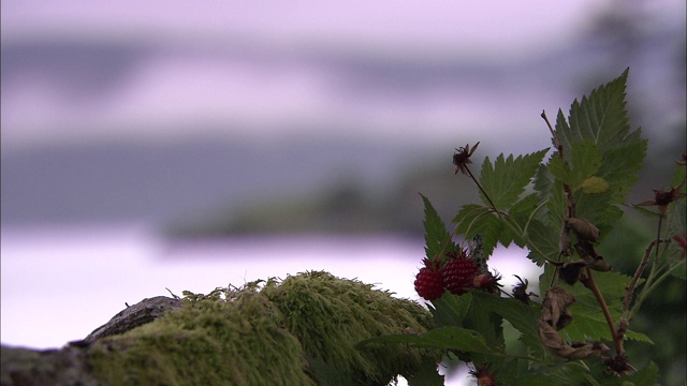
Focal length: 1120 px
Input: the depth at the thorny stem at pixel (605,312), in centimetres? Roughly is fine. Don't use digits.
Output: Forty-eight centimetres.
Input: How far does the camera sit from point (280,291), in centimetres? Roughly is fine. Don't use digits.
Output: Fifty centimetres.
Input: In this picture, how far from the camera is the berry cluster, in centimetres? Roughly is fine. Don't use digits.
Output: Fifty-two centimetres.
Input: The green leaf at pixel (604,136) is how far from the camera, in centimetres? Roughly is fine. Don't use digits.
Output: Fifty centimetres.
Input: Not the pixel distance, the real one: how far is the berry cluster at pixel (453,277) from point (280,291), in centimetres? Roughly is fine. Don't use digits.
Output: Eight centimetres.
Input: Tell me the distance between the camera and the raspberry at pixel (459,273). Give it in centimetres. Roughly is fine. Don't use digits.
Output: Fifty-two centimetres.
